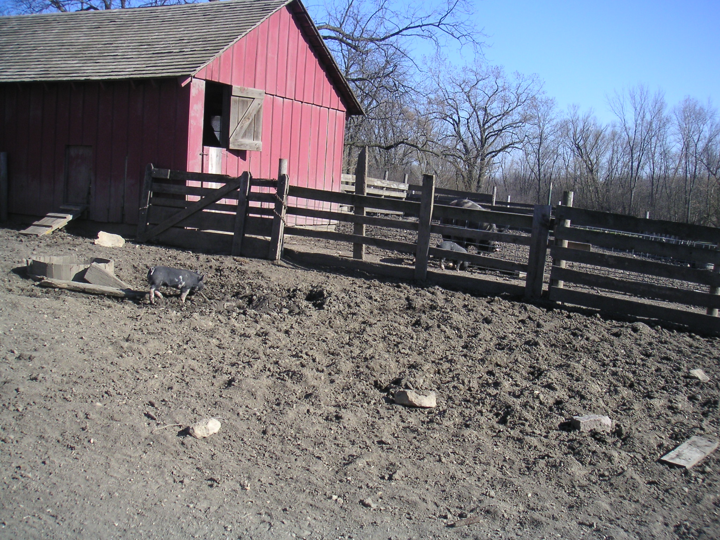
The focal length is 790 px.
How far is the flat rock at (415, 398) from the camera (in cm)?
481.5
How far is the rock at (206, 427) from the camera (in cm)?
420.9
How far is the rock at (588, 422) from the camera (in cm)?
446.3
